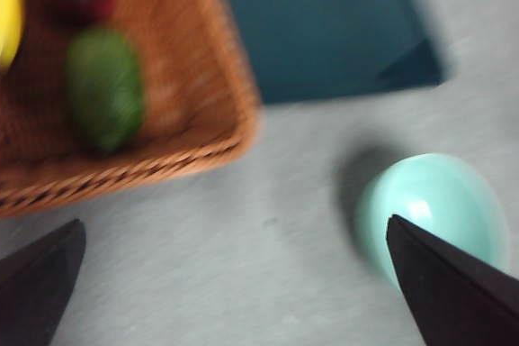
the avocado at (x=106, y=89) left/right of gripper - Left.
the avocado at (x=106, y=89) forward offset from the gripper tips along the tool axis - 14.2 cm.
